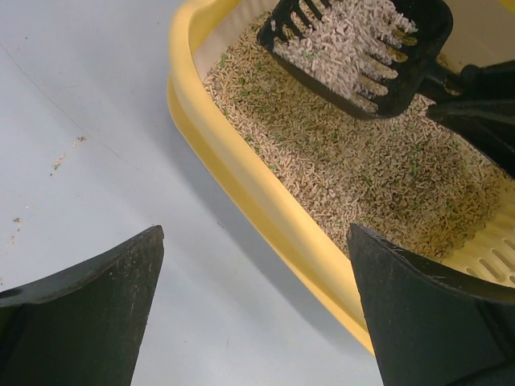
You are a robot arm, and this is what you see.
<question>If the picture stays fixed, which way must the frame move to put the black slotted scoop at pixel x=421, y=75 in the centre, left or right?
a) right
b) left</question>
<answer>a</answer>
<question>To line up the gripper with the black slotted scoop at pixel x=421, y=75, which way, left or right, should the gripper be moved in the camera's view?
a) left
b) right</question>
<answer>b</answer>
